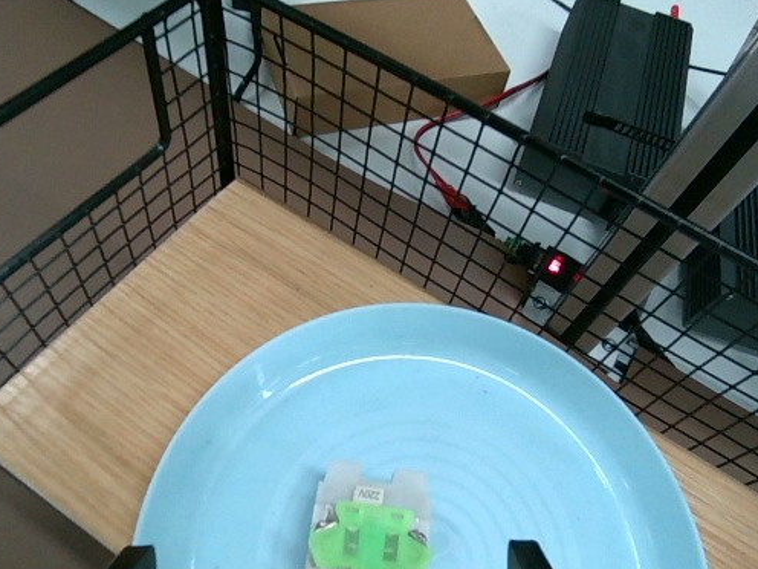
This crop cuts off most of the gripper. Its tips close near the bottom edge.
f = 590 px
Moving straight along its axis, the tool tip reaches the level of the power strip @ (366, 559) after 0.8 cm.
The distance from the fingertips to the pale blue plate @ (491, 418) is 9.0 cm.
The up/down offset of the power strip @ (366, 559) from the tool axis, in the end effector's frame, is 0.5 cm down.
